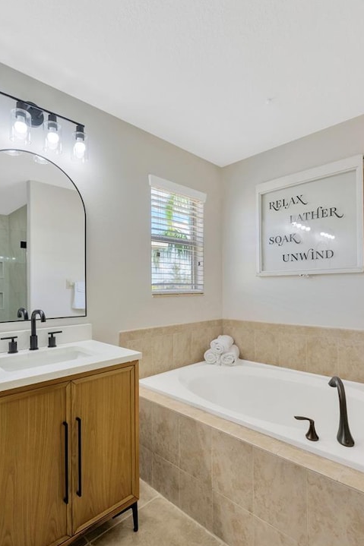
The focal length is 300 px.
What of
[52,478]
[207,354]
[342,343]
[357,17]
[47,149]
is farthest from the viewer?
[207,354]

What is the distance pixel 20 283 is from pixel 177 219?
1.44 meters

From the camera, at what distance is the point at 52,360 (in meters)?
1.64

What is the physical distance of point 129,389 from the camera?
1.48 m

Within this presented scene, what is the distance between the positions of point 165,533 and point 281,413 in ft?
3.88

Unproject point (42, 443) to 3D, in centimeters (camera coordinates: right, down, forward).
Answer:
(-57, 70, 117)

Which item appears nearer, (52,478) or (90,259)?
(52,478)

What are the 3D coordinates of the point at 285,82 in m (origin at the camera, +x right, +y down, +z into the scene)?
(0.62, -1.15, 1.87)

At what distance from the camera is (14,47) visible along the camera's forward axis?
5.15ft

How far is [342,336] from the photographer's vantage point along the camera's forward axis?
2246 millimetres

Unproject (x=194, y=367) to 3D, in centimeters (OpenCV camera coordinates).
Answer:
(10, 83, 253)

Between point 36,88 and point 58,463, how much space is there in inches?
80.0

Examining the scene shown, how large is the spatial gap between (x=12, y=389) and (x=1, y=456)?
0.24m

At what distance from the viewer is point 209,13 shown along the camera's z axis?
142cm

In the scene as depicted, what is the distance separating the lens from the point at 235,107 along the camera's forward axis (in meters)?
2.12

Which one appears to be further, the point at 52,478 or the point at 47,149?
the point at 47,149

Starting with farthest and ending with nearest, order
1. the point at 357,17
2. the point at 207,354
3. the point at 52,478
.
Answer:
the point at 207,354, the point at 357,17, the point at 52,478

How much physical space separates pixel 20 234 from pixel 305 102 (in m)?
2.02

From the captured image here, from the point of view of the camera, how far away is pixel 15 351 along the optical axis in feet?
5.07

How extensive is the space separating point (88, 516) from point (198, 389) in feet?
3.85

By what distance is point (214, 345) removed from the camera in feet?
8.95

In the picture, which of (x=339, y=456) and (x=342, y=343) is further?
(x=342, y=343)

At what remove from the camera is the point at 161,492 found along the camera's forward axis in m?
1.76
